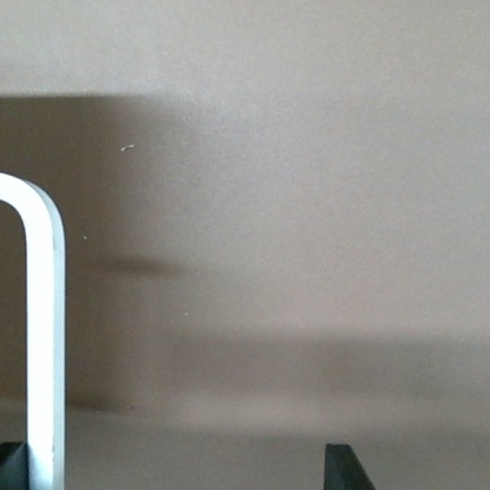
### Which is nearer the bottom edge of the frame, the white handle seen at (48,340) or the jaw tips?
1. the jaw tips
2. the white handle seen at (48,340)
1.

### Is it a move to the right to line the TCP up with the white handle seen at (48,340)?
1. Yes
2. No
2.

